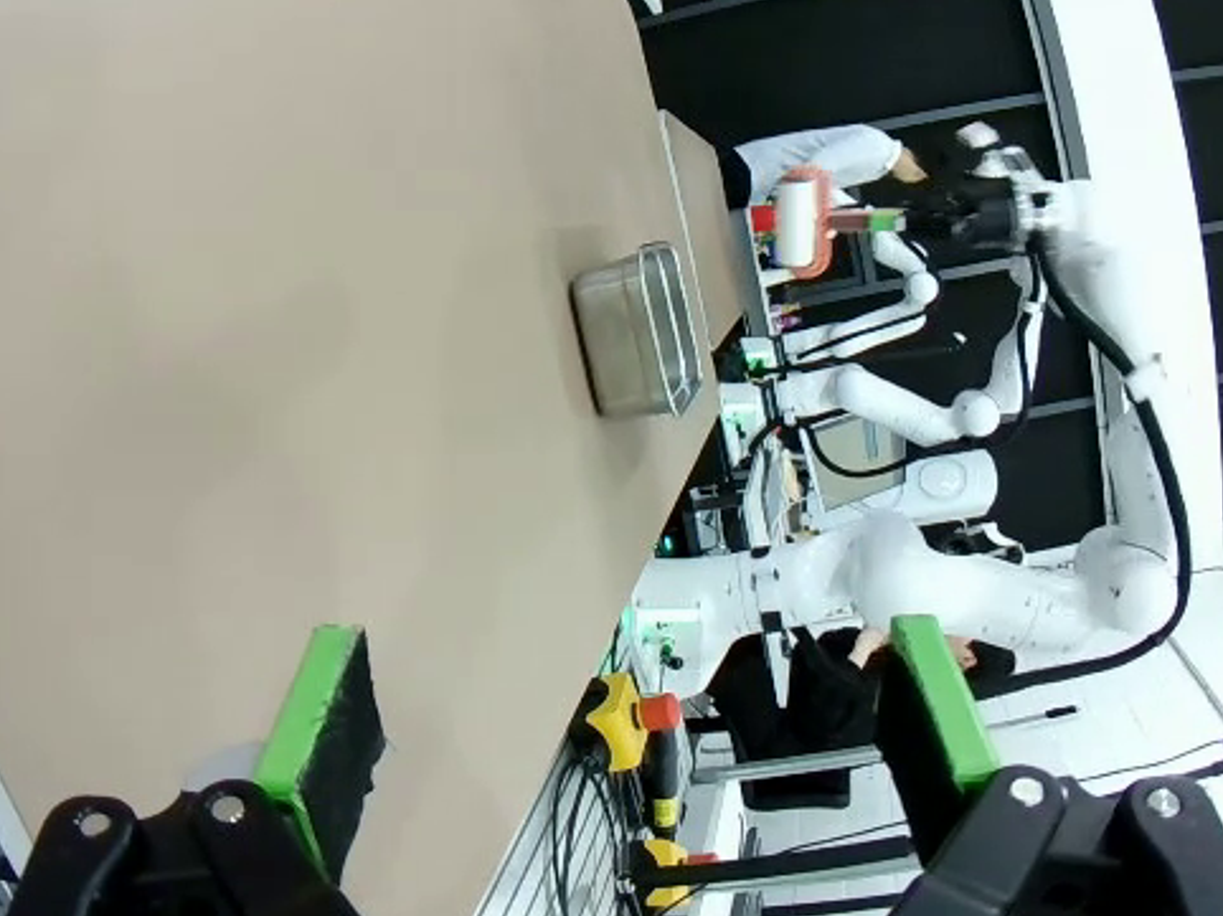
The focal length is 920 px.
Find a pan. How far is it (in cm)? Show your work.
Pixel: (638, 328)
Edges: (617, 260), (659, 414)
Size in the image = √((659 - 617)² + (414 - 260)²) = 160 px
Physical size ≈ 11.0 cm
Distance from the camera = focal length · physical size / size in the image = 920 · 11.0 / 160 = 63.2 cm
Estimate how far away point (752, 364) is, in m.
2.693
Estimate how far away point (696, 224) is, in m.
2.365
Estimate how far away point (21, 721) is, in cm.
16.4
